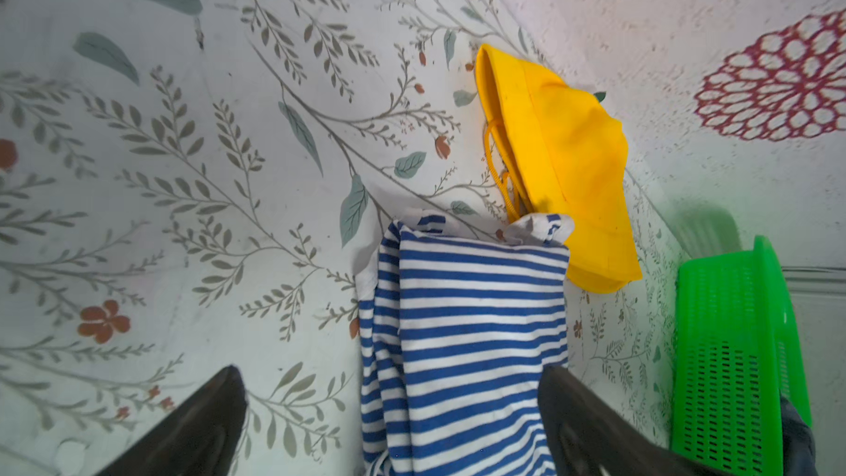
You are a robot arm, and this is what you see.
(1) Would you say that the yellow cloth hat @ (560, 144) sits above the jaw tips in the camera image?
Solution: Yes.
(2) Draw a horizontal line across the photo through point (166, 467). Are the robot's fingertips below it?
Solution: No.
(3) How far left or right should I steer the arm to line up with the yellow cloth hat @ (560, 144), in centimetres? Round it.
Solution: It's 15 cm right.
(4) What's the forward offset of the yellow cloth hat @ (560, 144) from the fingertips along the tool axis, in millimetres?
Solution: Around 210 mm forward.
